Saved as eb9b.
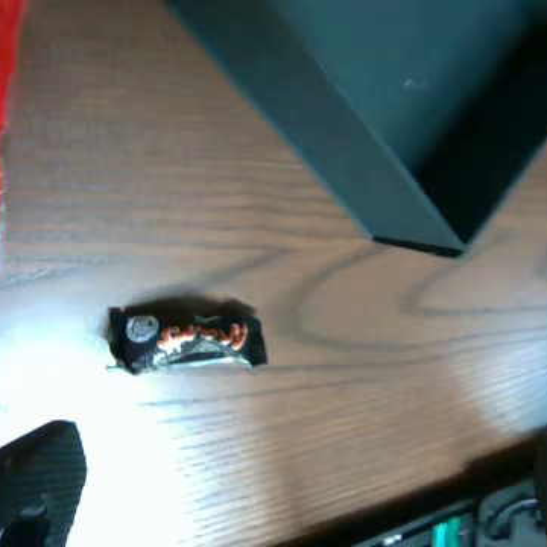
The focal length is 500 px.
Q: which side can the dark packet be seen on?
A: left
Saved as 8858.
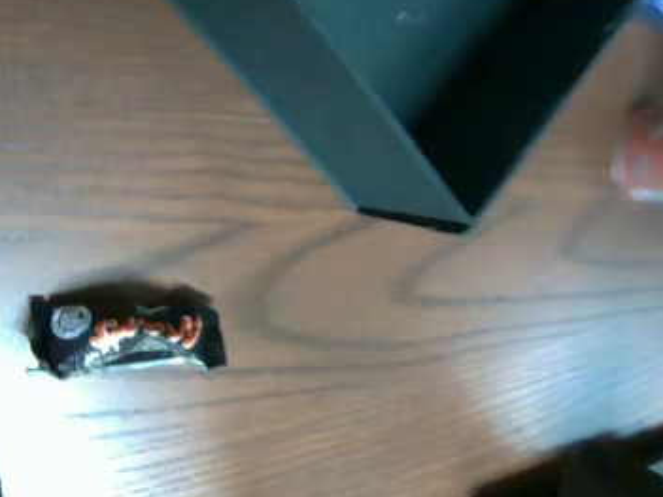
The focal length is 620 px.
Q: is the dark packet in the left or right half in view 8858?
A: left
